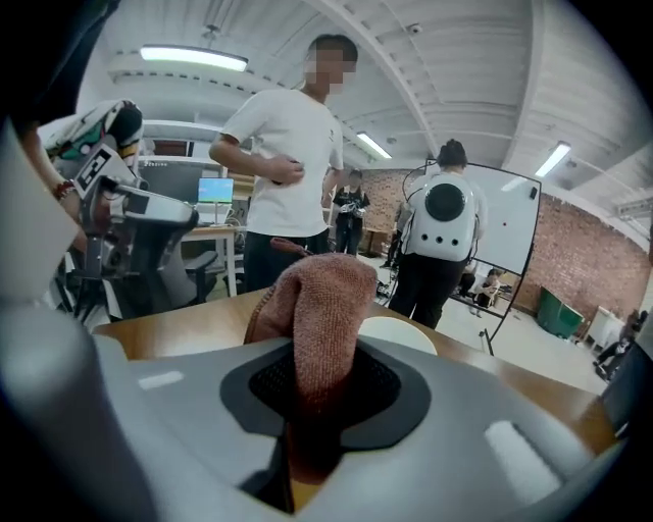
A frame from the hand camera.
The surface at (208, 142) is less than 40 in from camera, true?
no
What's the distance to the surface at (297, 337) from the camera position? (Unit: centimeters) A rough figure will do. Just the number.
8
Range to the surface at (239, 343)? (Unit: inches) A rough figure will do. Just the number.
9
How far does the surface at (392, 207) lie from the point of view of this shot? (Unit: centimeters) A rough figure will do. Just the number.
388
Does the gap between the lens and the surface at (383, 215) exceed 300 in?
no
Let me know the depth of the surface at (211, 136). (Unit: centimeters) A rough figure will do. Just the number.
147
